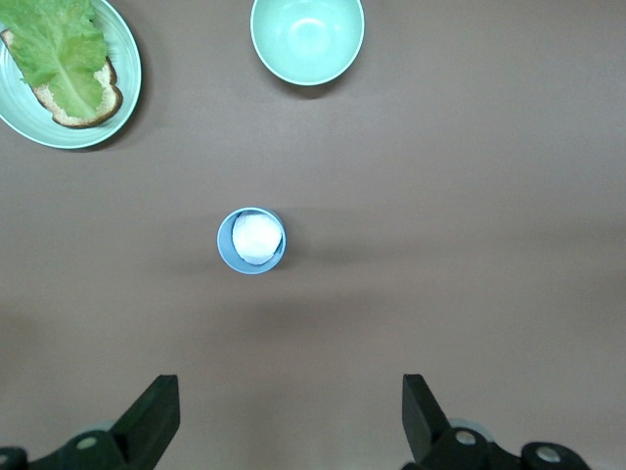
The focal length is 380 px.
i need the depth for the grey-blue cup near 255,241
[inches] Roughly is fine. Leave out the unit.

21

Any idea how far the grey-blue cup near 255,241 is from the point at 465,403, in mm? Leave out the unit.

427

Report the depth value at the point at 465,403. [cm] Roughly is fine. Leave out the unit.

61

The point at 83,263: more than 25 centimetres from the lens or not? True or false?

True.

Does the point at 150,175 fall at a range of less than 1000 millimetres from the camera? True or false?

True.

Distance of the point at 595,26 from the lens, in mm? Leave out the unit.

512

